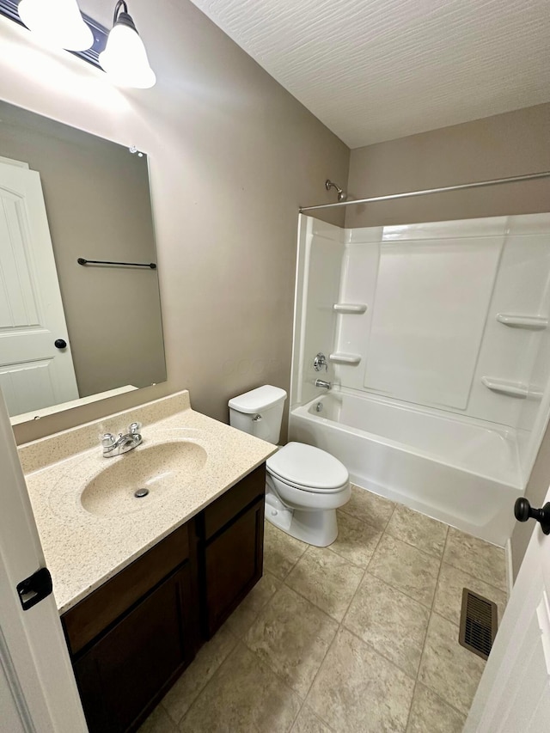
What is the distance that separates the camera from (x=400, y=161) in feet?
7.19

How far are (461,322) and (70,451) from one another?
2.44 meters

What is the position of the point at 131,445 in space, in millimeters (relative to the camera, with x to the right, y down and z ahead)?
(-534, 295, 1109)

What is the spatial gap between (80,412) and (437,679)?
1.65 meters

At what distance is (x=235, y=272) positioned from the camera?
1.57 metres

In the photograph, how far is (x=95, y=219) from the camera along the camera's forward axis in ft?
3.39

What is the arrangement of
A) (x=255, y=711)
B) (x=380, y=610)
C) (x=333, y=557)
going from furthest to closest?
(x=333, y=557)
(x=380, y=610)
(x=255, y=711)

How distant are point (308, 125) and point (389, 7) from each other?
74 cm

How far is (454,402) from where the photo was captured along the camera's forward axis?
229cm

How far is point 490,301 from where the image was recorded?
6.69ft

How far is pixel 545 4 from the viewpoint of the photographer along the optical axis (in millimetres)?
1128

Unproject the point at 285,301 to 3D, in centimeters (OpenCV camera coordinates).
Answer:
(7, -44, 200)

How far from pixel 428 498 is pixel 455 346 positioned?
1107 mm

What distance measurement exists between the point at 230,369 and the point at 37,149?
3.72ft

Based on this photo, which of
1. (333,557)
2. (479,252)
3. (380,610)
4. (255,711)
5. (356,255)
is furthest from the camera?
(356,255)

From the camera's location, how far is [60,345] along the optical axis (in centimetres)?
100

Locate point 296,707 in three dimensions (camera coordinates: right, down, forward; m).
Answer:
(0.07, 1.17, 1.02)

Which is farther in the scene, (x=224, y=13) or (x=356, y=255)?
(x=356, y=255)

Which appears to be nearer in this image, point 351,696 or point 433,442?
point 351,696

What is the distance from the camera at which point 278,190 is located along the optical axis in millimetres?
1729

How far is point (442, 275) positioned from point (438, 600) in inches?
78.1

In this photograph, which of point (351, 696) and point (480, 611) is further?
point (480, 611)

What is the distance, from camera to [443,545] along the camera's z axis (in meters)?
1.67
